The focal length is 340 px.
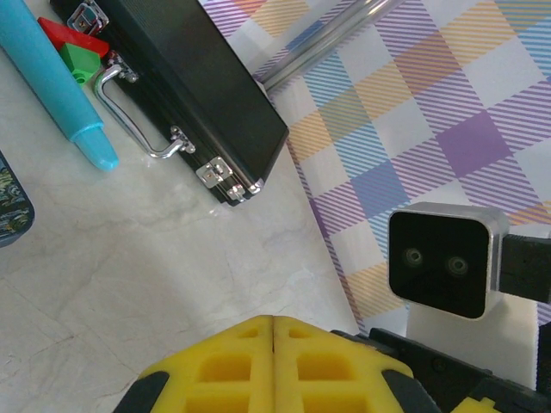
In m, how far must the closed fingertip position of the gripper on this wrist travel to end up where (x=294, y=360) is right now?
0.026

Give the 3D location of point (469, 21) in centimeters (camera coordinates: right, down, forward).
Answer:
(35.1, -32.9, 58.9)

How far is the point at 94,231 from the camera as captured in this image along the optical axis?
27.7 centimetres

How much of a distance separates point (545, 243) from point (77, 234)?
289mm

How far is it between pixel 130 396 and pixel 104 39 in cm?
37.5

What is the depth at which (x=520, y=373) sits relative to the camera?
0.135 m

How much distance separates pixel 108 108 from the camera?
13.47 inches

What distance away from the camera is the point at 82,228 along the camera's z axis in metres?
0.270

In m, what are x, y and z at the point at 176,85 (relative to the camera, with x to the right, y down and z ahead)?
(-0.099, -0.128, 0.354)

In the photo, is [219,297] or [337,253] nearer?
[219,297]

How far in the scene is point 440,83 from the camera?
0.611 meters

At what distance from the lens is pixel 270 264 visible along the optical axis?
0.466m

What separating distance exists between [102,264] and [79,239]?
26mm

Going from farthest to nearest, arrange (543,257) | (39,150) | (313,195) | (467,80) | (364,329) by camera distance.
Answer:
(313,195) → (364,329) → (467,80) → (39,150) → (543,257)

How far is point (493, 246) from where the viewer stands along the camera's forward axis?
0.410 ft

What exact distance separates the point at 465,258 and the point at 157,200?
11.46 inches

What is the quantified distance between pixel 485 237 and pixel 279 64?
71.6 cm

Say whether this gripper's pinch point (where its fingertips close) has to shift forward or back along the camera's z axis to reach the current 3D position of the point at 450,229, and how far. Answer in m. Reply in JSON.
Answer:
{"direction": "forward", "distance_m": 0.042}

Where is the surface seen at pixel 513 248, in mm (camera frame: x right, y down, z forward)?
(90, 15, 124)

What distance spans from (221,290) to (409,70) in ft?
1.794

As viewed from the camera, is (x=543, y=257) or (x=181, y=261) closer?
(x=543, y=257)

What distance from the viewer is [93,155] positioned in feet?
0.946

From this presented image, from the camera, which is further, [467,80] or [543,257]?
[467,80]

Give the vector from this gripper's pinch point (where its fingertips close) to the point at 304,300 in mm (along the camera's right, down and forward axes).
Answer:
(49, 101, 402)

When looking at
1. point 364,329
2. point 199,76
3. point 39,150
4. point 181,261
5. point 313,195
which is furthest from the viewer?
point 313,195

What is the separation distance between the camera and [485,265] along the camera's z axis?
0.128m

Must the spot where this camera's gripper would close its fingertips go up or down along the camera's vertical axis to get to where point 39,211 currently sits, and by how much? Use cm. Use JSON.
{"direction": "up", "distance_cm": 3.2}
